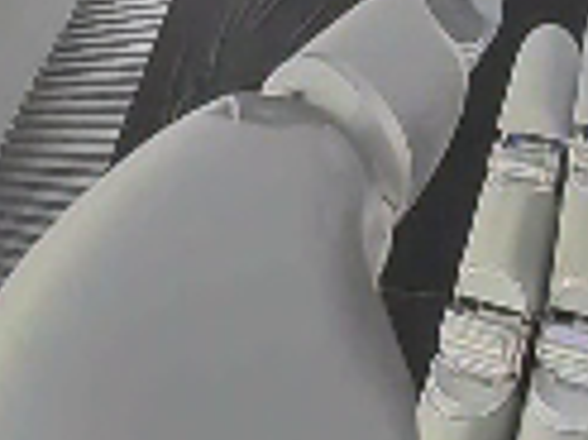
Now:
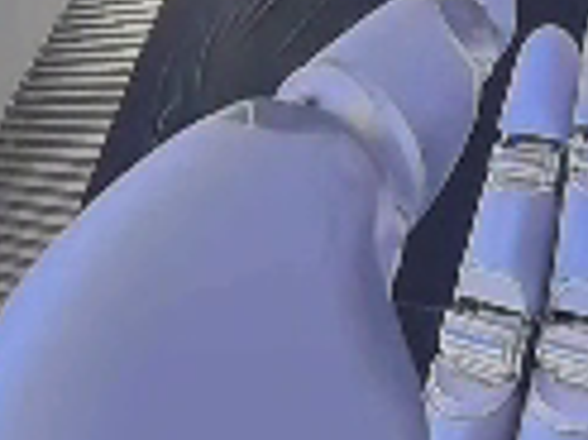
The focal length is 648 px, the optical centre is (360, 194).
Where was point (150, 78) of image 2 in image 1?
[163, 73]
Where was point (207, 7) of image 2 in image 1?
[218, 0]
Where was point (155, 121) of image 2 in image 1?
[169, 115]
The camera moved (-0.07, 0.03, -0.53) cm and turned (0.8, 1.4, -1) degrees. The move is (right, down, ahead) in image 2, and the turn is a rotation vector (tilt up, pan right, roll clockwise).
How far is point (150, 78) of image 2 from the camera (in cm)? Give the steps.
Same point in image 1: (163, 73)
Lens distortion: too large to triangulate
Depth by eye ≈ 133.9 cm
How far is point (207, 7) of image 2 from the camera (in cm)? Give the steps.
Same point in image 1: (218, 0)
Lens distortion: too large to triangulate
Depth by eye ≈ 140.0 cm
